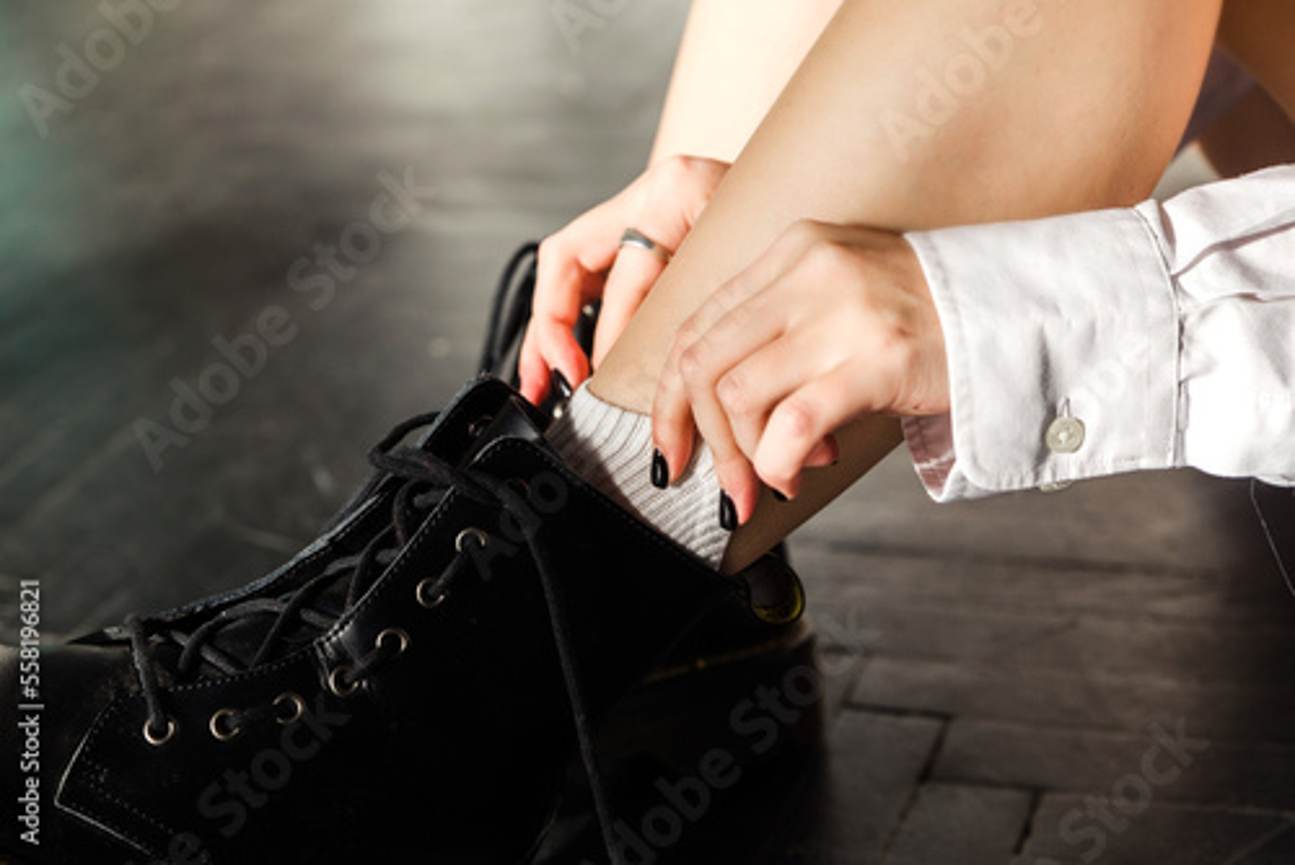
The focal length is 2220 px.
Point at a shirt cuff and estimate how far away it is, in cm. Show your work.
Location: (1050, 353)
Edges: (1001, 490), (1104, 211)
Apparent span = √((1104 - 1001)² + (490 - 211)²) = 297 px
Physical span ≈ 9.9 cm
Depth = focal length · physical span / apparent span = 2220 · 9.9 / 297 = 74.0 cm
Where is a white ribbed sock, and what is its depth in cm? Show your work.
Location: (630, 472)
Edges: (565, 413), (726, 545)
Apparent span = √((726 - 565)² + (545 - 413)²) = 208 px
Physical span ≈ 7.7 cm
Depth = focal length · physical span / apparent span = 2220 · 7.7 / 208 = 82.2 cm
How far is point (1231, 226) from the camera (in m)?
0.746
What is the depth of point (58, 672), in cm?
81.4
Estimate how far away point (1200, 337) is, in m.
0.737
